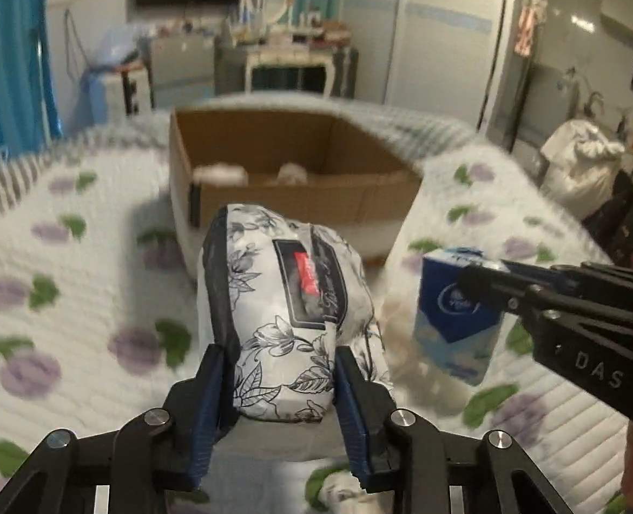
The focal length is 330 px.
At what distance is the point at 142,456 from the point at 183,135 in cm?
34.9

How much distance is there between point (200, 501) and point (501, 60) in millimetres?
2395

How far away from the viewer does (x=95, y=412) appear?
0.16m

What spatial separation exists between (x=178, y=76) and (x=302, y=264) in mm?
1892

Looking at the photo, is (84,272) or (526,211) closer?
(84,272)

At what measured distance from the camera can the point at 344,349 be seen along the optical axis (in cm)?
11.5

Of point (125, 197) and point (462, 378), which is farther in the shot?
point (125, 197)

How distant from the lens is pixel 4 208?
0.852 feet

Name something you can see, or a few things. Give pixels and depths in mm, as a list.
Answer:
- quilt [10,339]: 158 mm
- floral tissue pack [296,317]: 111 mm

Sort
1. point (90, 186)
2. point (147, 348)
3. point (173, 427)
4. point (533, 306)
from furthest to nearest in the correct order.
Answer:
1. point (90, 186)
2. point (147, 348)
3. point (533, 306)
4. point (173, 427)

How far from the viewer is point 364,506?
0.470ft

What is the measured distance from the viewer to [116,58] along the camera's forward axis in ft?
4.15

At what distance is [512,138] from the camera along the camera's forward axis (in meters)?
2.65

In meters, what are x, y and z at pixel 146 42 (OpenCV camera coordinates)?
(-0.852, -1.161, 1.330)

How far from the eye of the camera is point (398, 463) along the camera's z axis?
6.7 centimetres

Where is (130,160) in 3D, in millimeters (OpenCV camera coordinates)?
(-254, -139, 399)

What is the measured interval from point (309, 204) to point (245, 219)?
0.11 metres

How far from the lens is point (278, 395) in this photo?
3.60 inches
